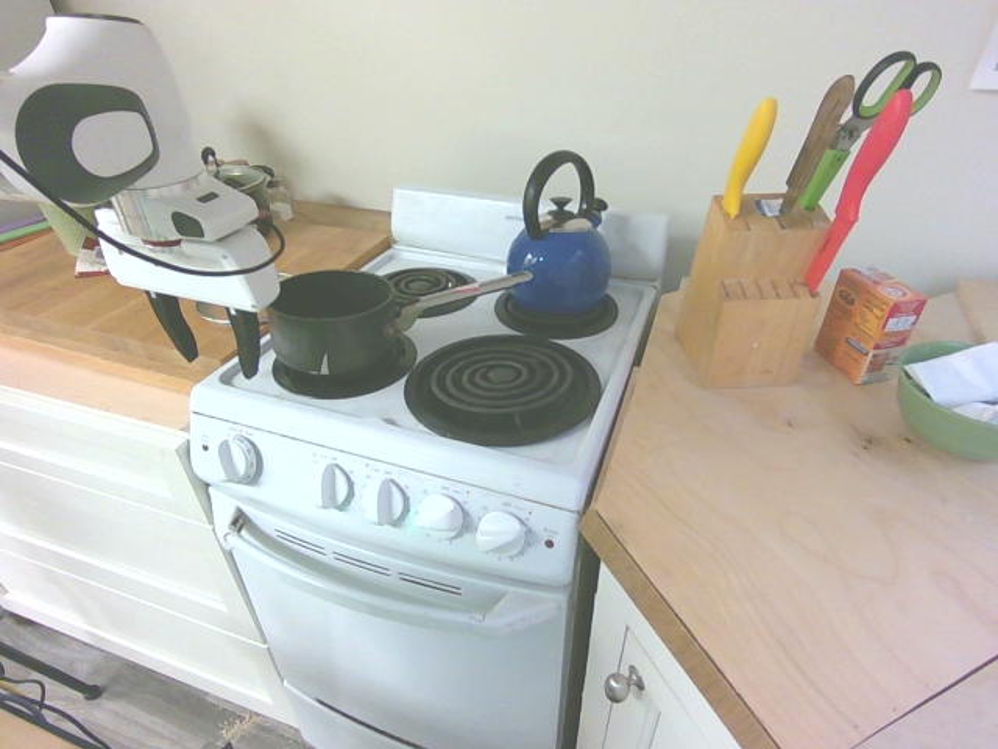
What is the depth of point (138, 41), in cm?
49.1
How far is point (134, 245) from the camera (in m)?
0.612
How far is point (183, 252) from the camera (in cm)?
59.1
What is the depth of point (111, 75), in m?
0.472
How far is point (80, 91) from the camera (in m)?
0.437
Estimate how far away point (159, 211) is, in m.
0.542
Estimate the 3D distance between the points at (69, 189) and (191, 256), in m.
0.145
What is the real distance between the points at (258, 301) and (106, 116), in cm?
19.4
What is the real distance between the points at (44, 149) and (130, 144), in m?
0.062
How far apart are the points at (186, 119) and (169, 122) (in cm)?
2.6
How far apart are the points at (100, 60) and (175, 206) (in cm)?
12.0
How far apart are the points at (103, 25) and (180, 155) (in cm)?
10.7
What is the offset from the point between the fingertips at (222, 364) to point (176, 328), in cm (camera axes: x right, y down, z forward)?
-4.1, -4.0, -2.0
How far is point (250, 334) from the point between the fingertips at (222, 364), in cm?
7.5
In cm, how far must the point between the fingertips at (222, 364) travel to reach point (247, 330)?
8.2
